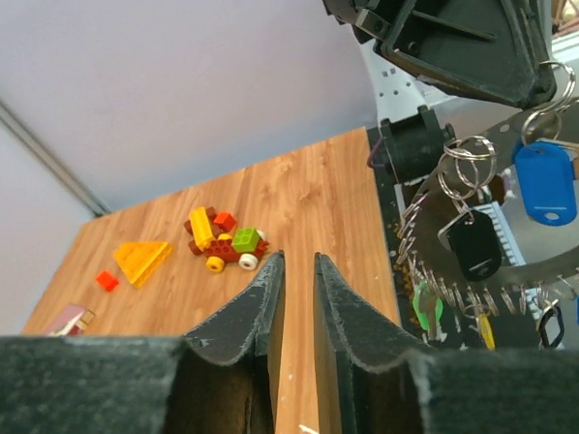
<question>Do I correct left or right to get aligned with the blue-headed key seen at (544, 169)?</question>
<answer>Right.</answer>
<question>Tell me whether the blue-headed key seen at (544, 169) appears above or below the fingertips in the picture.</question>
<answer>Above.</answer>
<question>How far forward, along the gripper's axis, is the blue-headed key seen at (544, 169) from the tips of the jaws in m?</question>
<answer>About 0.047 m.</answer>
